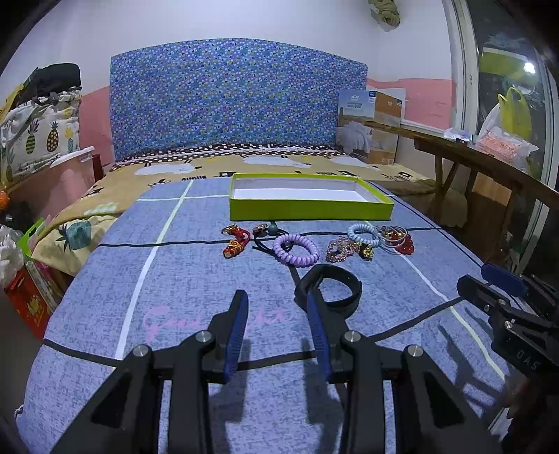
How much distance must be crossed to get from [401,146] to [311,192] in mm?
1339

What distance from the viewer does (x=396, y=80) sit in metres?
1.158

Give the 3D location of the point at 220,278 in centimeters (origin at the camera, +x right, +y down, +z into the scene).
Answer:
(-5.4, 3.7, 19.9)

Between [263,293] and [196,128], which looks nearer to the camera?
[263,293]

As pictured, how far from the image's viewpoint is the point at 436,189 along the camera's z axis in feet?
2.403

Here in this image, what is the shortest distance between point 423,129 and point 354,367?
63.73 inches

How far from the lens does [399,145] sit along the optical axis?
129.3 centimetres

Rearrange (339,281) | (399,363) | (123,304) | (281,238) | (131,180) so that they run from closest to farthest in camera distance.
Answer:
1. (399,363)
2. (123,304)
3. (339,281)
4. (281,238)
5. (131,180)

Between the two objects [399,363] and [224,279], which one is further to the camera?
[224,279]

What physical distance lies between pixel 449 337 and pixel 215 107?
1.533 meters

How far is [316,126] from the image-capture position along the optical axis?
1.451m

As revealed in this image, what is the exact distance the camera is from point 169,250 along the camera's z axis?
0.231 m

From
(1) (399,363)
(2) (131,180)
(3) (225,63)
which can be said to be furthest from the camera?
(3) (225,63)

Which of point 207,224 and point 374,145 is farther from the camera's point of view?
point 374,145

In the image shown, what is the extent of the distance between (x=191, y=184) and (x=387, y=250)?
16.36 inches

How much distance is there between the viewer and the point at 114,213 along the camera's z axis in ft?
1.503

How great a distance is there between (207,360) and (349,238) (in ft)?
0.813

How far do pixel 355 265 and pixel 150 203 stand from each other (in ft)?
1.180

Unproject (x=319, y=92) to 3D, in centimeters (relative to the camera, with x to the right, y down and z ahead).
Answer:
(32.1, -110.0, 130.6)

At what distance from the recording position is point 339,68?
4.019ft

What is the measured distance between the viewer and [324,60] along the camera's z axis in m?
1.173

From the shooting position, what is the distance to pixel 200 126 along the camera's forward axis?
122.5 centimetres

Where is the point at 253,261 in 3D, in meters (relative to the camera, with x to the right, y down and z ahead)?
(-0.024, 0.023, 0.225)
